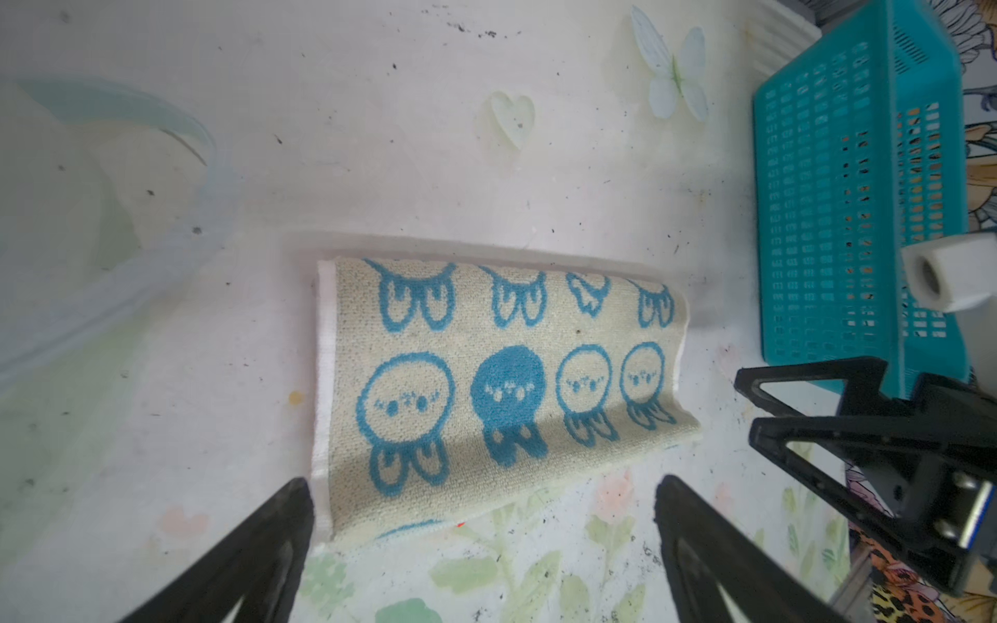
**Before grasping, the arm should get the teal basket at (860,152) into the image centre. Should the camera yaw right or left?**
Right

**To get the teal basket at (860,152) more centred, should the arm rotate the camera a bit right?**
Yes

